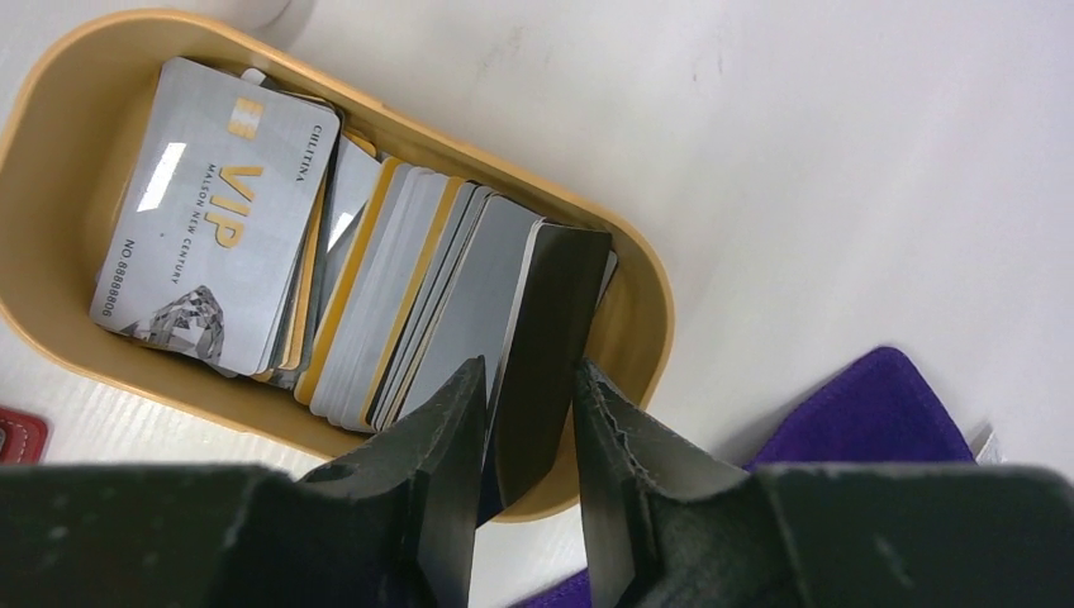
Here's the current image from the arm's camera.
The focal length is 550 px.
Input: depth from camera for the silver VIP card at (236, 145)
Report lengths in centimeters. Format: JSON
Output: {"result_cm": 16.7}
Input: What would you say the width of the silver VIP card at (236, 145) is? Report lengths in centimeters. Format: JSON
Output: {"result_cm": 5.4}
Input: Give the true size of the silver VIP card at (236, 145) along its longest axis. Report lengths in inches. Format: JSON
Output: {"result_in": 3.4}
